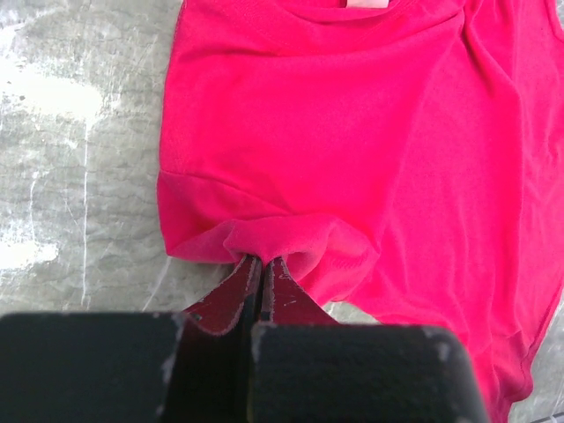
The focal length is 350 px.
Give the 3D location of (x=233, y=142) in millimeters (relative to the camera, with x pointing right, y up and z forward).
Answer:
(-28, 43, 205)

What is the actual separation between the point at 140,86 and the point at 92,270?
0.330 feet

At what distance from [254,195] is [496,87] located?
25.1 cm

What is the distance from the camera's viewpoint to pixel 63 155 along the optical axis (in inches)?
6.64

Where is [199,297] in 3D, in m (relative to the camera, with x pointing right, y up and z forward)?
(-0.051, -0.052, 0.215)

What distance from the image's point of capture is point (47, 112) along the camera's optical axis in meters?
0.163

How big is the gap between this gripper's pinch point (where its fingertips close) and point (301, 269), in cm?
4.7

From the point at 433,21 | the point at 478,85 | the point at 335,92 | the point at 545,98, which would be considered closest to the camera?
the point at 335,92

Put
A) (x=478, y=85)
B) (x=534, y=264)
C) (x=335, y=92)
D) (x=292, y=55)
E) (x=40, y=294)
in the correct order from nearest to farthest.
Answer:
(x=40, y=294), (x=292, y=55), (x=335, y=92), (x=478, y=85), (x=534, y=264)

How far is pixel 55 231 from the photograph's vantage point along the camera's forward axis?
172 millimetres

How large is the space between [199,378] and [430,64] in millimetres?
291

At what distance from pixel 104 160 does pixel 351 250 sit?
15.1 centimetres

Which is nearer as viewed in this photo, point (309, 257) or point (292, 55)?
point (309, 257)

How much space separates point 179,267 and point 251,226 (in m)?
0.064

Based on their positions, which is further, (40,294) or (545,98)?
(545,98)

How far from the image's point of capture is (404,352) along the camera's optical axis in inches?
1.23

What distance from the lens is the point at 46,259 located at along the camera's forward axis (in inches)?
6.78

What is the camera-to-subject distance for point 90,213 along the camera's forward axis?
17.8 centimetres

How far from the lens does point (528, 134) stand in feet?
1.176

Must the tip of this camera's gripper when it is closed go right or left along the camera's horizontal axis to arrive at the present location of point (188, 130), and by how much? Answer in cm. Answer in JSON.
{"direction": "left", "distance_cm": 4.6}

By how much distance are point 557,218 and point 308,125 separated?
15.43 inches

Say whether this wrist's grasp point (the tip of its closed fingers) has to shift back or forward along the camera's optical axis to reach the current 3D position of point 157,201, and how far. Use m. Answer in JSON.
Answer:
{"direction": "forward", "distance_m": 0.044}

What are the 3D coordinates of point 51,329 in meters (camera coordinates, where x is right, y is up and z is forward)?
(-0.022, -0.011, 0.033)

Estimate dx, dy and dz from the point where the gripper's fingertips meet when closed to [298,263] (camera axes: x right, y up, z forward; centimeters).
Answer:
(1.5, -0.9, 3.8)

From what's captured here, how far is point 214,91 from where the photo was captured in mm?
196

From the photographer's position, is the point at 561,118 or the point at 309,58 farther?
the point at 561,118

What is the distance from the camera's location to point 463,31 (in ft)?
0.934
